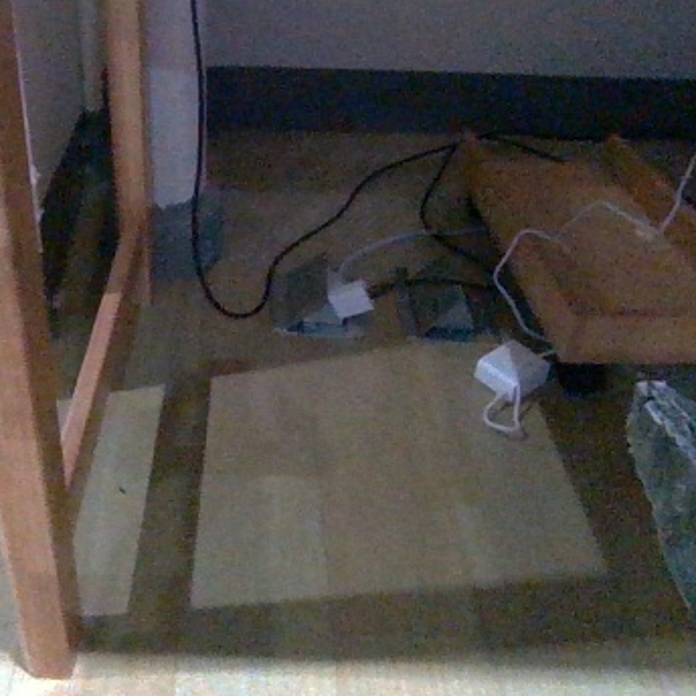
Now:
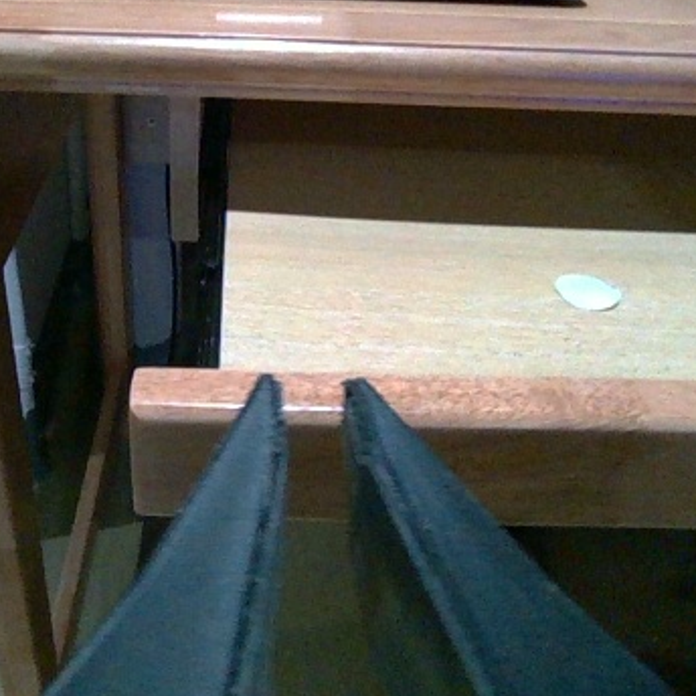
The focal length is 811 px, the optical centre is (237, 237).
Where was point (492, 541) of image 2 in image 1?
on the gripper
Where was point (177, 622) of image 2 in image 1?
on the gripper
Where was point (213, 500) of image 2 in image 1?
on the gripper
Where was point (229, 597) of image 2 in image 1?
on the gripper
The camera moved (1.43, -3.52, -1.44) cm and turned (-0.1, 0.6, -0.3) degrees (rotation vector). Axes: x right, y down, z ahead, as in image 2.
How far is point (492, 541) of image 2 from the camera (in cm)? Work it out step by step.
In image 1: it moves with the camera, so can't triangulate
Depth ≈ 7.2 cm
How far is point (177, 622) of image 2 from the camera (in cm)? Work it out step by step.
In image 1: it moves with the camera, so can't triangulate
Depth ≈ 6.2 cm
